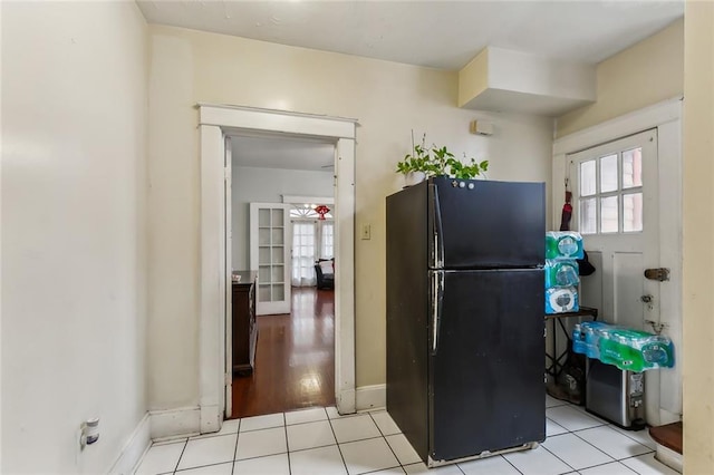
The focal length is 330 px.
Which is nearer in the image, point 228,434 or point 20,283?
point 20,283

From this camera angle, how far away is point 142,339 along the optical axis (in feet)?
6.55

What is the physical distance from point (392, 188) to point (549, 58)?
5.01ft

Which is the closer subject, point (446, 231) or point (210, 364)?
point (446, 231)

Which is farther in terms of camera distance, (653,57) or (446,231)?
(653,57)

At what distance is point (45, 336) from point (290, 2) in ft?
6.49

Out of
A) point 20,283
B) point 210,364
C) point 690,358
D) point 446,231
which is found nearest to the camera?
point 690,358

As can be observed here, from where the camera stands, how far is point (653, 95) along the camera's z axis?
2248 millimetres

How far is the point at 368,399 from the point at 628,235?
223 centimetres

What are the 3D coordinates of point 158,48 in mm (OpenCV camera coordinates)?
(-1257, -1200, 2113)

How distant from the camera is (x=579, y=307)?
267 centimetres

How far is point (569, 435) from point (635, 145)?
202 cm

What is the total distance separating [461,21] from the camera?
2.09 meters

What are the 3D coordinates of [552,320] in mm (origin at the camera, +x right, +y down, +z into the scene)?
(1703, 723, 2896)

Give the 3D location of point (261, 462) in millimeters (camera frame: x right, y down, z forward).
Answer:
(-537, 1265, 1874)

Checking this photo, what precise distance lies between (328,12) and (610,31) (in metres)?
1.85

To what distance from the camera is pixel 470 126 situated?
2732mm

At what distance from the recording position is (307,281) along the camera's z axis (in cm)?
933

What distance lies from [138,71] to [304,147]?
282 centimetres

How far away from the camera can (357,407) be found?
244cm

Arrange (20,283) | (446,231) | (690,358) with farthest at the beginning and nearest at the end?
(446,231)
(20,283)
(690,358)

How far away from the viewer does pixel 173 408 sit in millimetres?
2123

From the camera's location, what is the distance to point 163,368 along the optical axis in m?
2.12
